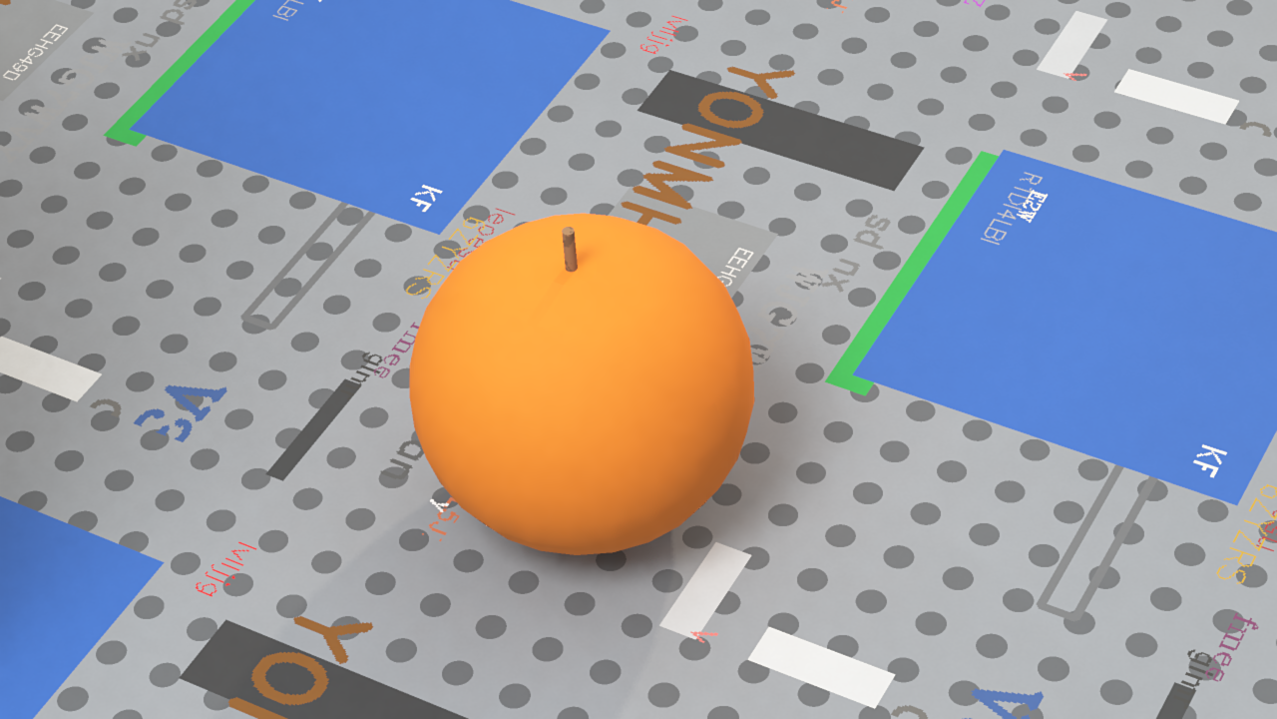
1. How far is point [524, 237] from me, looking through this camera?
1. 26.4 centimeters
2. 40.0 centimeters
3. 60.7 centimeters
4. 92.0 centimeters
3
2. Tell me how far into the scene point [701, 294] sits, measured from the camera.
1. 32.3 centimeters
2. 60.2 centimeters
2
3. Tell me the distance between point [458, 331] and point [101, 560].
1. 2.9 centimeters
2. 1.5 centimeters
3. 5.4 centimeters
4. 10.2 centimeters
4
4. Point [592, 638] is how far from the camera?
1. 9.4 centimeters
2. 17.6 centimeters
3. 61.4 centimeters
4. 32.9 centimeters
3
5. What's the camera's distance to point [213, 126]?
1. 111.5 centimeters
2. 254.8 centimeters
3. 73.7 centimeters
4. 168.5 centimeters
3
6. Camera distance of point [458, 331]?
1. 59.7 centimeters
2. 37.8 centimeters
1
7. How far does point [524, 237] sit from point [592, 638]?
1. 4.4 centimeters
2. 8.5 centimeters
2
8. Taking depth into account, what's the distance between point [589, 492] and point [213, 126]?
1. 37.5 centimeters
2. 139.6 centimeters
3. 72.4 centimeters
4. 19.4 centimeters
4
